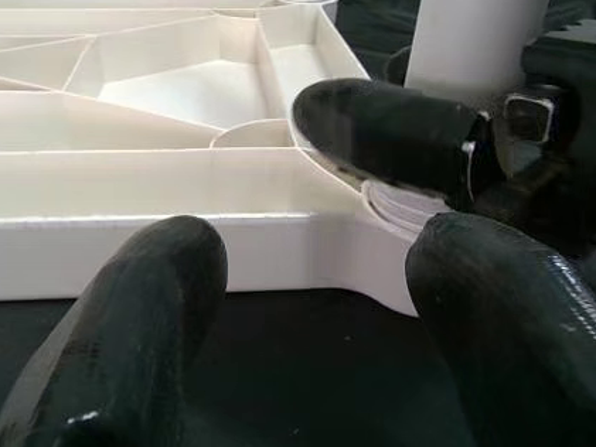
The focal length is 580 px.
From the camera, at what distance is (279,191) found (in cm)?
17.6

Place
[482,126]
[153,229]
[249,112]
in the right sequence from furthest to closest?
[249,112] > [482,126] > [153,229]

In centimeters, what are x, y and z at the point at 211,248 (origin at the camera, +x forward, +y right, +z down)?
(9.5, -1.4, 0.4)

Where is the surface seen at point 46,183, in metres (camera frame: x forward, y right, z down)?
(0.170, -0.075, -0.012)

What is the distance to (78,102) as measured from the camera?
0.201 metres

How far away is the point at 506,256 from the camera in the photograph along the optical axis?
0.076 m

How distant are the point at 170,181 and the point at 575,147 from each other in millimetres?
108

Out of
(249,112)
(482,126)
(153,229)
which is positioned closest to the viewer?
(153,229)

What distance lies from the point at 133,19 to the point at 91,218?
209 mm

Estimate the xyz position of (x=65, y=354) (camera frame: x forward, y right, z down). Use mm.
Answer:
(60, -24, 14)

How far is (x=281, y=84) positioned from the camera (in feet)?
0.828

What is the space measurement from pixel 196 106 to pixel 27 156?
0.435 feet

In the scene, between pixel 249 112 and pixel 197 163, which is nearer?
pixel 197 163

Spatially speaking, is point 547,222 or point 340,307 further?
point 340,307

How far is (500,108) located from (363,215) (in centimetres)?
5.0

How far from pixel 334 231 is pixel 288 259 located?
0.018 m

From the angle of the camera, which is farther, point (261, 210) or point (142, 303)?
point (261, 210)

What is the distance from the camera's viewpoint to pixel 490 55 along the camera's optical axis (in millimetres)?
148

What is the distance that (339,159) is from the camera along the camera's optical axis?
16.4 centimetres

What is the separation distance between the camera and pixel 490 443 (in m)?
0.074

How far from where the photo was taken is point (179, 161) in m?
0.169

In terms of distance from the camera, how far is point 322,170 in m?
0.174

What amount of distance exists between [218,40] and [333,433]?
25.1 cm
